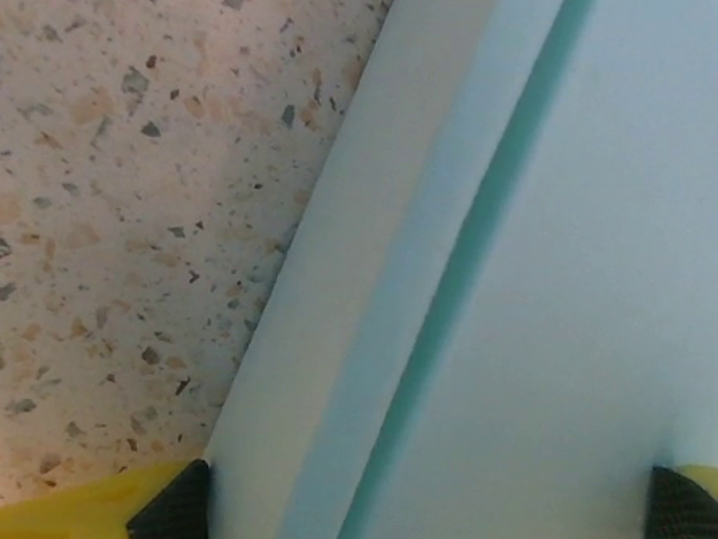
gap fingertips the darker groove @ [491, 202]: 1.9 inches.
